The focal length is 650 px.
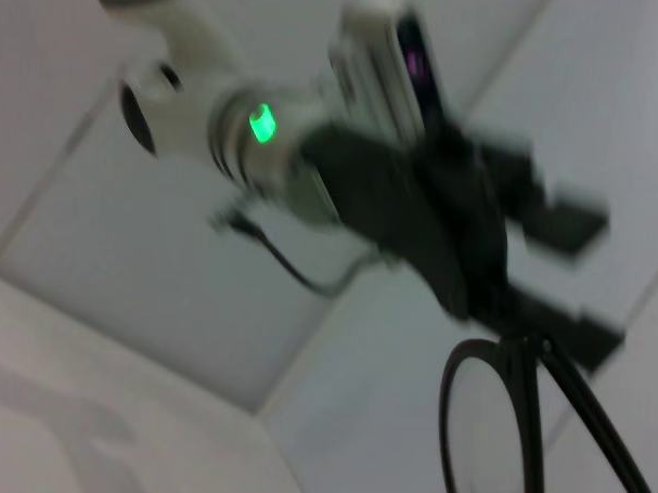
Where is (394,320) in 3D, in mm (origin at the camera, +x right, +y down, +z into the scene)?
(72, 82, 723)

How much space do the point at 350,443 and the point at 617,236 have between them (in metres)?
0.332

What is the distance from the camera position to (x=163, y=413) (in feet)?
2.128

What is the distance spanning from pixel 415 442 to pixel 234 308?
1.011 ft

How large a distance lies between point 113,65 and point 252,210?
0.220 m

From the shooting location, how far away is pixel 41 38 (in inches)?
25.59

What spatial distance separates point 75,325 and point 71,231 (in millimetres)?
102

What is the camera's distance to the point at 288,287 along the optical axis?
84.9 centimetres

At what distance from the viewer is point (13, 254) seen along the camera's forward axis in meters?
0.701

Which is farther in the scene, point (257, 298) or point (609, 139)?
point (257, 298)

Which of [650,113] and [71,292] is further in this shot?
[71,292]

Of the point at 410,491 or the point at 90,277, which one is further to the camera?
the point at 90,277

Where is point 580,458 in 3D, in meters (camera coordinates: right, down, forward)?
(0.186, 0.157, 0.486)

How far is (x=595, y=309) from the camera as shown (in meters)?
0.541

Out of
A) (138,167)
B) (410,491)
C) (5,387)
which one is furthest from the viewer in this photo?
(138,167)

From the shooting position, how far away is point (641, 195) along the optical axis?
1.847 feet

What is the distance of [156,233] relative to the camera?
29.75 inches

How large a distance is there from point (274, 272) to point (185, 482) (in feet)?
1.080

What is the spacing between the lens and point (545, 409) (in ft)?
1.739

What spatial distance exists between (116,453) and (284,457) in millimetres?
278

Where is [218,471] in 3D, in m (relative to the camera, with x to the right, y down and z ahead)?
(-0.103, 0.211, 0.617)

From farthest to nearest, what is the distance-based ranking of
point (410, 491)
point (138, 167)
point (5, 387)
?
point (138, 167), point (410, 491), point (5, 387)

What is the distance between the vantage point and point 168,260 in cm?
77.1
